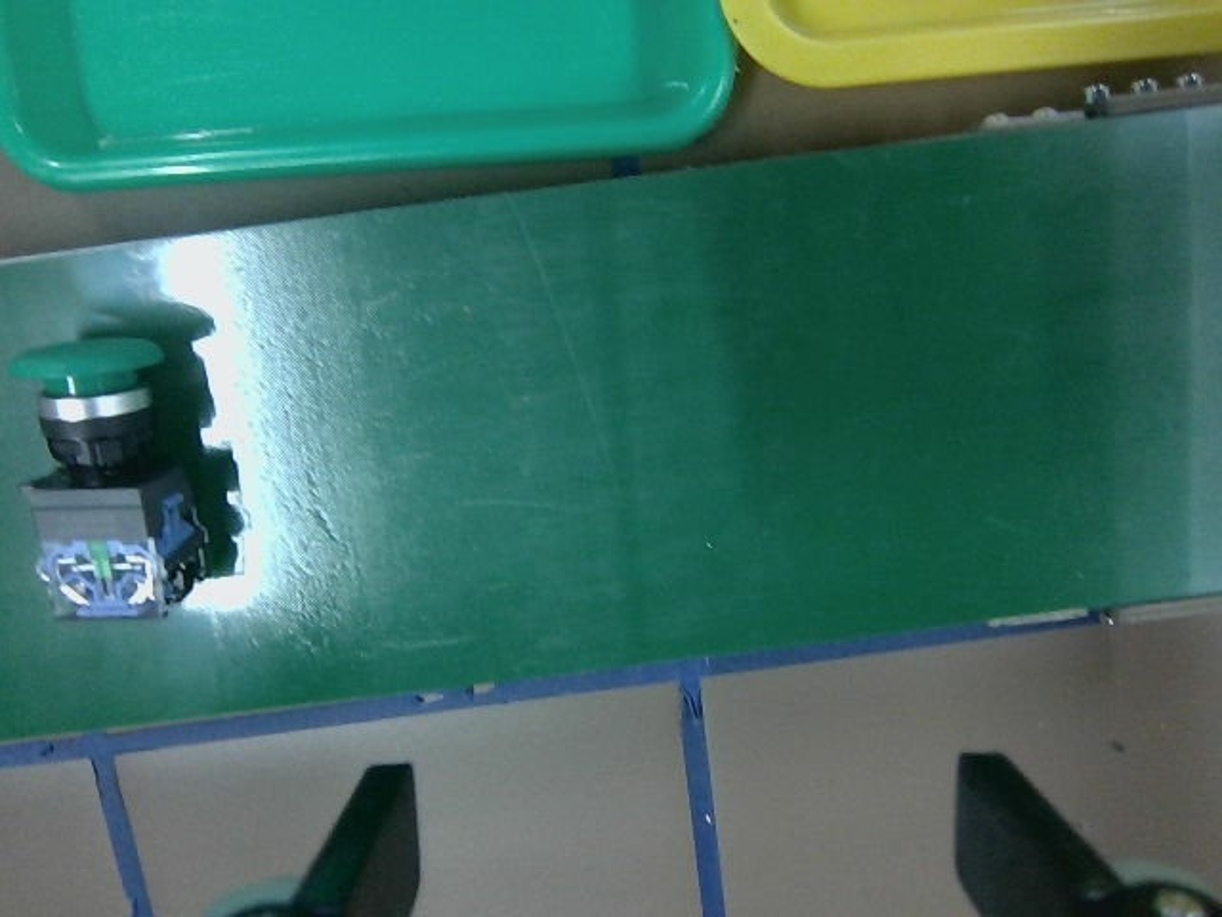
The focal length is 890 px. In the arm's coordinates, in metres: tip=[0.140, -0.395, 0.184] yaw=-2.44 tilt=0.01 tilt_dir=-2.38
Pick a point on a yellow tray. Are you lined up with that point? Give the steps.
Yellow tray: at (816, 42)
Spot straight below the gripper: (649, 596)
Gap right in the picture ≈ 0.059 m
Gap up in the picture ≈ 0.178 m
Picture right, in the arm's axes = (cos(yaw), sin(yaw)) = (cos(-2.44), sin(-2.44)) = (-0.764, -0.645)
Picture up, in the arm's axes = (-sin(yaw), cos(yaw)) = (0.645, -0.764)
Move = gap right × picture right + gap up × picture up = 0.059 × (-0.764, -0.645) + 0.178 × (0.645, -0.764) = (0.070, -0.174) m
Target = tip + move = (0.140, -0.395) + (0.070, -0.174) = (0.210, -0.569) m
Length of the move = √(0.070² + (-0.174)²) = 0.188 m
Lined up (within 0.02 m)? 0.188 ≥ 0.02, so no
